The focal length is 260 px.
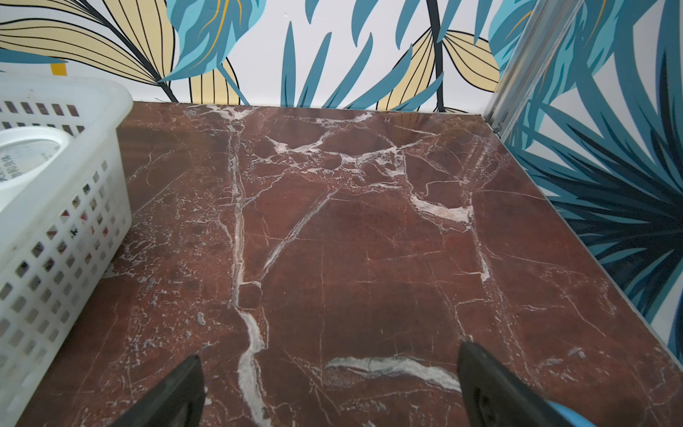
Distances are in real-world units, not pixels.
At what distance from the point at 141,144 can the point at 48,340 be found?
22.5cm

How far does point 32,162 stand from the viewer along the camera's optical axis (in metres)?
0.16

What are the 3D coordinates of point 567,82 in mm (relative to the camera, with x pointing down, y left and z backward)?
(-162, -297, -353)

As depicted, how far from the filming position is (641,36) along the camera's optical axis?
10.83 inches

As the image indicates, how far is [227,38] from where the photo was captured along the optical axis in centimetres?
35.3

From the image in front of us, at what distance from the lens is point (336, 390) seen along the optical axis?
0.17m

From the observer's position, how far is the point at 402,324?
201 millimetres

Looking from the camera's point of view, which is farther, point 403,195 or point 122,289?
point 403,195

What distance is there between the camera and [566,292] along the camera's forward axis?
232mm

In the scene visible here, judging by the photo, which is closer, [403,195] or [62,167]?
[62,167]

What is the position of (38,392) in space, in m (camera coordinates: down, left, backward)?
(0.098, 0.177, -0.149)

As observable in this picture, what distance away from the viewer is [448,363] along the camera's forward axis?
187 mm

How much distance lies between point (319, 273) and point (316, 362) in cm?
6.3

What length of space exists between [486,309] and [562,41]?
37.0 cm

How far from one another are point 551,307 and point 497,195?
0.396ft

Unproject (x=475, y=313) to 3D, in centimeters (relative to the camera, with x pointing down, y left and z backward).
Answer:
(7.3, -10.4, -21.3)

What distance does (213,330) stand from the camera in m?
0.18

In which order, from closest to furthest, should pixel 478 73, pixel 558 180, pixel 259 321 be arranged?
pixel 259 321
pixel 558 180
pixel 478 73

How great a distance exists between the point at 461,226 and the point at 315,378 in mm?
189

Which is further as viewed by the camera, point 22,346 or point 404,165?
point 404,165

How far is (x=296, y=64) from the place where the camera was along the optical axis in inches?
15.13

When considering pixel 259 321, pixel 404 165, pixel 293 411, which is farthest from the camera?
pixel 404 165

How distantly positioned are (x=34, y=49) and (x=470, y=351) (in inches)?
22.96
